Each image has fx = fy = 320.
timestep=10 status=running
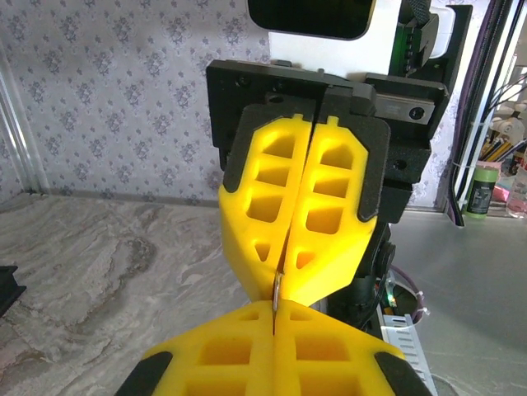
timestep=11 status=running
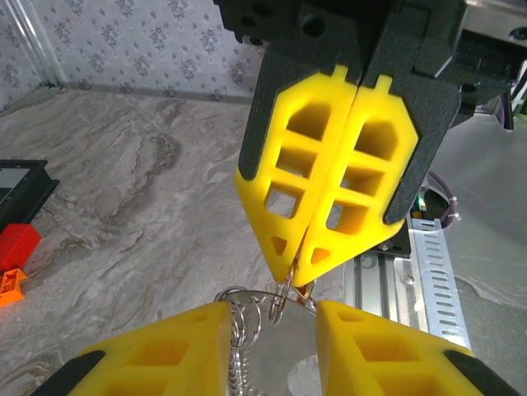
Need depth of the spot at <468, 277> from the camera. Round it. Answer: approximately 0.38 metres
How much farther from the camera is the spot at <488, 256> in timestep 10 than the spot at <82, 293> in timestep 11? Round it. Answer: 0.21 metres
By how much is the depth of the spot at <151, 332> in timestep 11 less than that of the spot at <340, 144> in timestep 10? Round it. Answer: 0.04 metres
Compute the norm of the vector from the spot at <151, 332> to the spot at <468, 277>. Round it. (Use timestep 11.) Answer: approximately 0.42 metres
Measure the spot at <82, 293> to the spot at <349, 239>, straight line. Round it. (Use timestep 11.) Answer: approximately 0.38 metres
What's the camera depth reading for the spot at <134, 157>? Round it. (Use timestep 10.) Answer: approximately 0.79 metres
